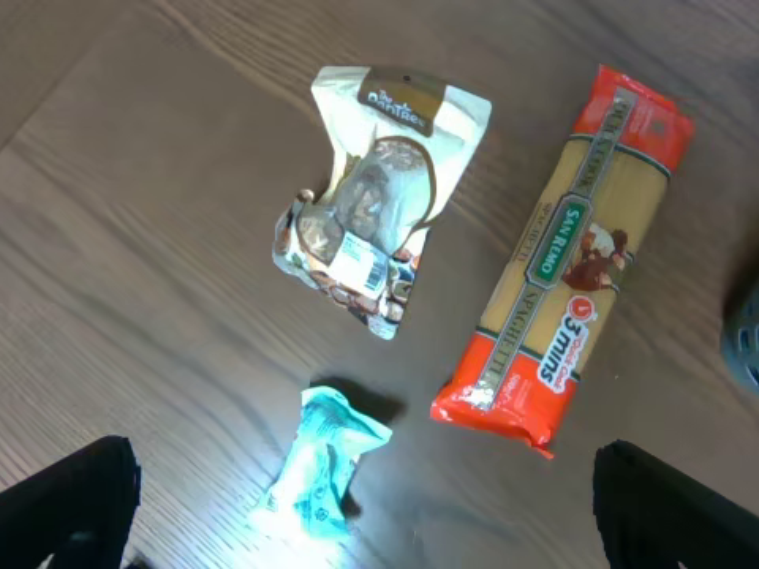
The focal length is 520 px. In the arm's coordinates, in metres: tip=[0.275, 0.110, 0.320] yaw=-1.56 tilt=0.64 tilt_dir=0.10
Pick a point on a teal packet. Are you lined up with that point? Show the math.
Teal packet: pixel (299, 511)
Going straight down, the gripper lands at: (389, 400)
Error right in the image ≈ -0.064 m
Error up in the image ≈ -0.079 m
Image right, in the arm's axes = (cos(yaw), sin(yaw)) = (cos(-1.56), sin(-1.56)) = (0.011, -1.000)
Image up, in the arm's axes = (-sin(yaw), cos(yaw)) = (1.000, 0.011)
Move = error right × image right + error up × image up = -0.064 × (0.011, -1.000) + (-0.079) × (1.000, 0.011) = (-0.080, 0.063) m
Target = tip + move = (0.275, 0.110) + (-0.080, 0.063) = (0.195, 0.173) m
Length of the move = √((-0.080)² + 0.063²) = 0.102 m
Lined up (within 0.02 m)? 0.102 ≥ 0.02, so no
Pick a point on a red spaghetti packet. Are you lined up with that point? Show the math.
Red spaghetti packet: pixel (506, 395)
Going straight down, the gripper lands at: (389, 400)
Error right in the image ≈ 0.089 m
Error up in the image ≈ 0.005 m
Image right, in the arm's axes = (cos(yaw), sin(yaw)) = (cos(-1.56), sin(-1.56)) = (0.011, -1.000)
Image up, in the arm's axes = (-sin(yaw), cos(yaw)) = (1.000, 0.011)
Move = error right × image right + error up × image up = 0.089 × (0.011, -1.000) + 0.005 × (1.000, 0.011) = (0.006, -0.089) m
Target = tip + move = (0.275, 0.110) + (0.006, -0.089) = (0.281, 0.021) m
Length of the move = √(0.006² + (-0.089)²) = 0.089 m
Lined up (within 0.02 m)? 0.089 ≥ 0.02, so no
